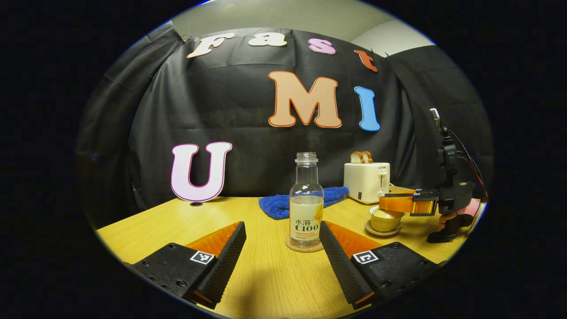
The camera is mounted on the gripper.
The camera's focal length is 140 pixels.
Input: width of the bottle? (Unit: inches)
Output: 2.1 inches
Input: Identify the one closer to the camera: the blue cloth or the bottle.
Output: the bottle
